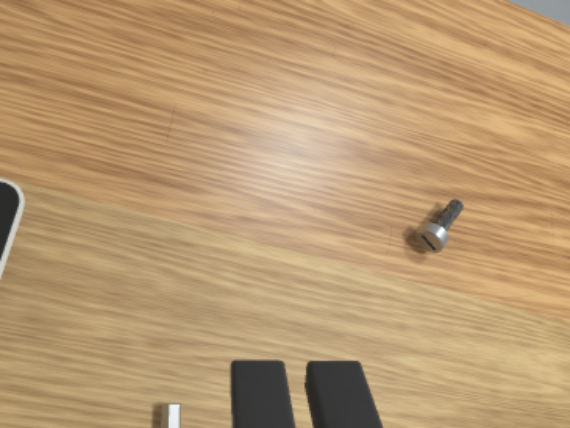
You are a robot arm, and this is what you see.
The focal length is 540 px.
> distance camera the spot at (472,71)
37.9 cm.
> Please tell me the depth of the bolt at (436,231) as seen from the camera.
30.0 cm.
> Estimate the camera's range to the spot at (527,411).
31.0 cm.
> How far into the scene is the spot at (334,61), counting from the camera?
32.2 cm.
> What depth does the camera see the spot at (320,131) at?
30.1 cm.
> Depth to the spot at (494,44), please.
40.0 cm.
